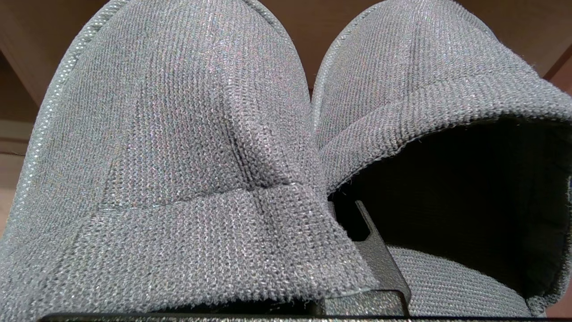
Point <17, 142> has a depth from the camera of 0.859 m.
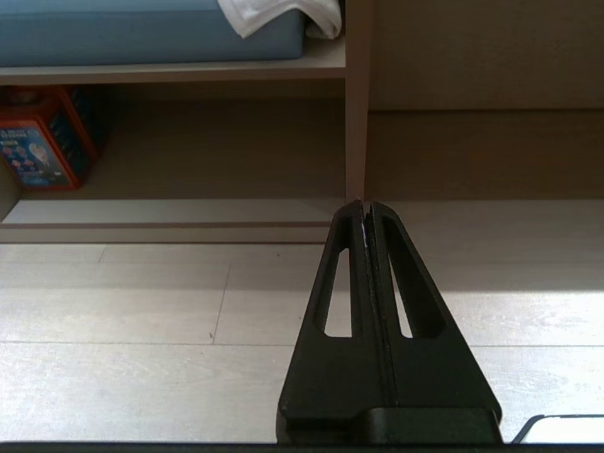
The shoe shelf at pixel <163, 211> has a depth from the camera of 0.947 m.
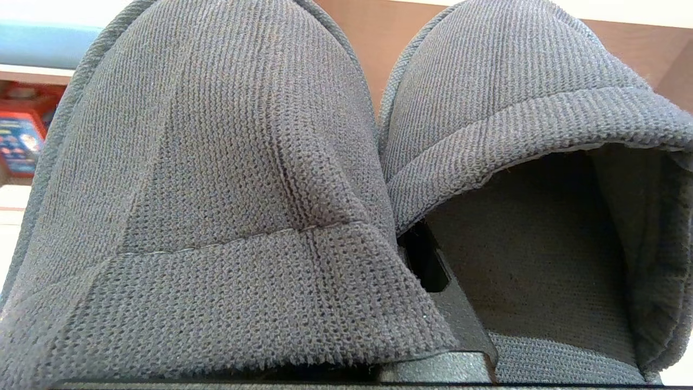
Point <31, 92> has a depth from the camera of 0.845 m.
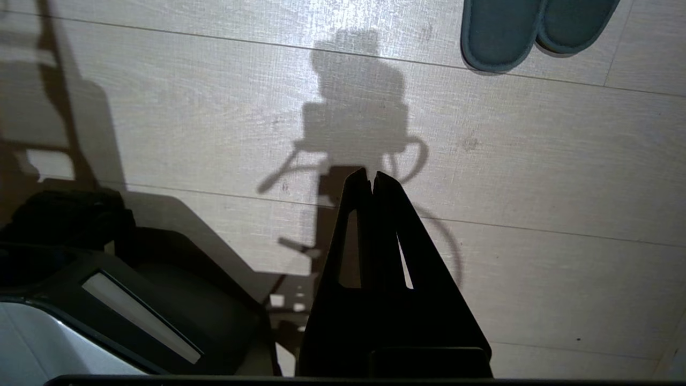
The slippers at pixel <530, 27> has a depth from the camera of 0.383 m.
